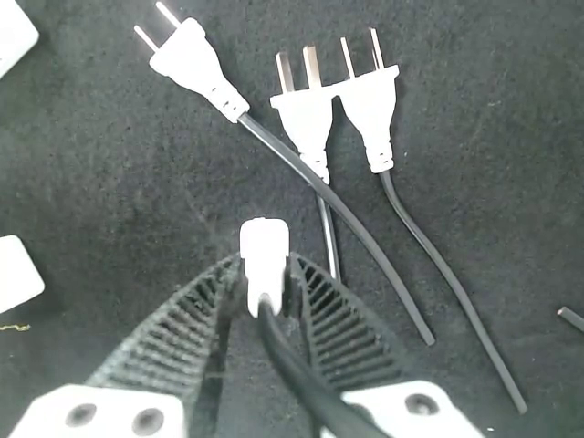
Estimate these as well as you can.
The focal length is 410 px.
Input: Camera-to-plug seen at 263,245 range?
Output: roughly 13 centimeters
Input: Give the depth of point 553,413 relative to the camera.
Output: roughly 19 centimeters
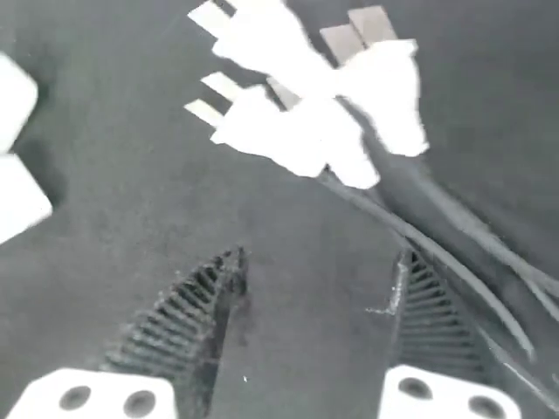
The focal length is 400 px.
Input: Camera-to-plugs seen at 301,97 range?
Output: roughly 15 centimeters
Input: Give the depth of point 547,377 relative to the camera.
Output: roughly 19 centimeters
